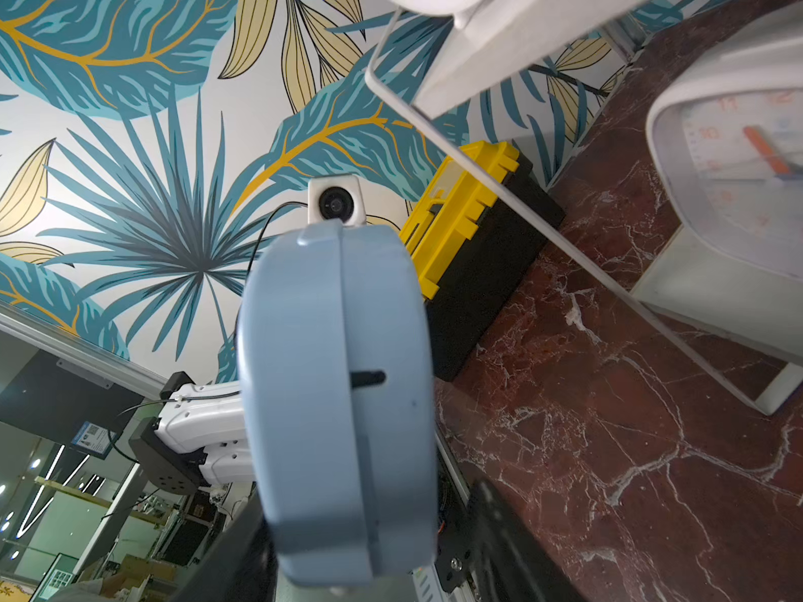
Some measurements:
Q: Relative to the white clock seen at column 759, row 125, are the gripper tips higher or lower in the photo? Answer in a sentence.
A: In the photo, the gripper tips appear lower than the white clock seen at column 759, row 125.
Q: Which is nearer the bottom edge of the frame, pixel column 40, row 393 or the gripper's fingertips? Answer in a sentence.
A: The gripper's fingertips are nearer the bottom of the frame than pixel column 40, row 393.
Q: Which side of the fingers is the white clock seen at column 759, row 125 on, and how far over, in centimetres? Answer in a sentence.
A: The left-right offset of the white clock seen at column 759, row 125 with respect to the end effector is 13.9 centimetres right.
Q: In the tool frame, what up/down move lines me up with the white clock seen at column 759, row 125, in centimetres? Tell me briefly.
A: Move the gripper 8.5 centimetres up.
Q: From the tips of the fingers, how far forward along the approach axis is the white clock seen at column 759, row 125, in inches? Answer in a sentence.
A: In the pointing direction, the distance still to close between the jaws and the white clock seen at column 759, row 125 is 3.0 inches.
